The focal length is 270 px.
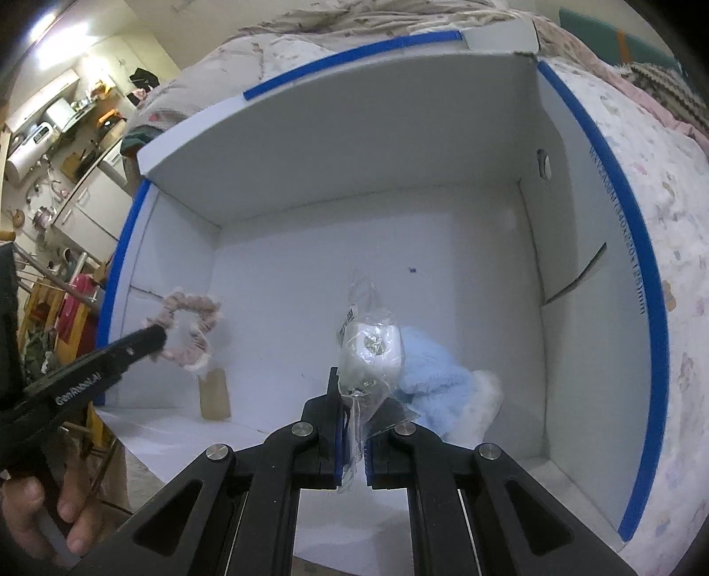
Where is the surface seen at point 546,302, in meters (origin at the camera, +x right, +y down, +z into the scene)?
(0.133, -0.003, 0.153)

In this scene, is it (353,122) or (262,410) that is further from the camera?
(262,410)

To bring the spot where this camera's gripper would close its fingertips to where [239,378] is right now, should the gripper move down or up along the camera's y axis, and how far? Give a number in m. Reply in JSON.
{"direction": "down", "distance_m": 0.029}

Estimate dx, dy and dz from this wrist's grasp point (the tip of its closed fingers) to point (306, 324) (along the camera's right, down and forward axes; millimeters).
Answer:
(-38, -22, 88)

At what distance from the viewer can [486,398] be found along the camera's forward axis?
0.126m

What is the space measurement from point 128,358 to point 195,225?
17.9 centimetres

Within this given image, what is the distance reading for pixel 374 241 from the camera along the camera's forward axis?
0.706 ft

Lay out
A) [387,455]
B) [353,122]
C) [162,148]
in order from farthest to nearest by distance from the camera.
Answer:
[162,148]
[353,122]
[387,455]

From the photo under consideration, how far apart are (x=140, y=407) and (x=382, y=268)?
25.4 centimetres

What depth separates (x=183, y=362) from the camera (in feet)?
0.643

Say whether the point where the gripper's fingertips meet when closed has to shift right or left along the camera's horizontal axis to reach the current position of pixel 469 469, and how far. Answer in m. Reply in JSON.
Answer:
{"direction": "right", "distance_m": 0.032}

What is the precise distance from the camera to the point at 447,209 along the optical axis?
0.656ft

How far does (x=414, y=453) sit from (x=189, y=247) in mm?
289

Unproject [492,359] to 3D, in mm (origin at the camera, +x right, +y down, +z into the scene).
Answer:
(93, 35, 162)

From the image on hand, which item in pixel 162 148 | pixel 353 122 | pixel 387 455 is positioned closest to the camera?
pixel 387 455

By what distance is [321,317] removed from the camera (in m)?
0.215

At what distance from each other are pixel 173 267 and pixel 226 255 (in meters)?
0.065

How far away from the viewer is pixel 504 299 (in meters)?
0.168

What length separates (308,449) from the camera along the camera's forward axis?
0.239 ft

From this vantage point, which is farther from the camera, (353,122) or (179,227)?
(179,227)

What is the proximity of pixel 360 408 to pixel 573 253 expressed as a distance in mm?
136

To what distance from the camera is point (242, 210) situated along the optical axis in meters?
0.261

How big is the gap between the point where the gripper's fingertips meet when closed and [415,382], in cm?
3.0

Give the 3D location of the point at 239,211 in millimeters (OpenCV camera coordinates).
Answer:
(-123, -104, 264)

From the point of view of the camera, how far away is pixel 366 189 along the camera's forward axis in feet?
0.737

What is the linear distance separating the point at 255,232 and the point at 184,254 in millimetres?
82
